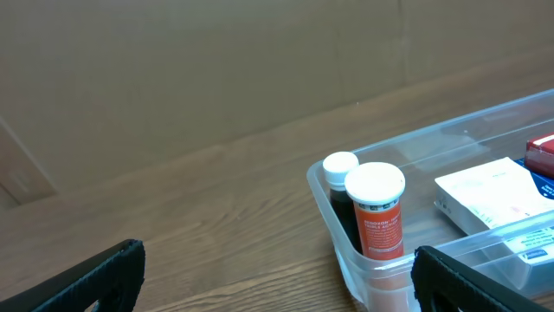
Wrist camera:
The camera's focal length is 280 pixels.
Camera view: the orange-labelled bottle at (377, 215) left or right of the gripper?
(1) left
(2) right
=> 2
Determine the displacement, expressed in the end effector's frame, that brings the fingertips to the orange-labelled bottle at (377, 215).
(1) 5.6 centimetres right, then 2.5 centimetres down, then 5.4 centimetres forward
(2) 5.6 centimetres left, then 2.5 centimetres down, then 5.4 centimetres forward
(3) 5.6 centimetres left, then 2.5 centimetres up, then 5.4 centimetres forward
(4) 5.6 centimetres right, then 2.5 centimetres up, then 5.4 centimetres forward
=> 1
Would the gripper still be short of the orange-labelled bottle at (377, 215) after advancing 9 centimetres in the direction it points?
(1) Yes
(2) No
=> 2
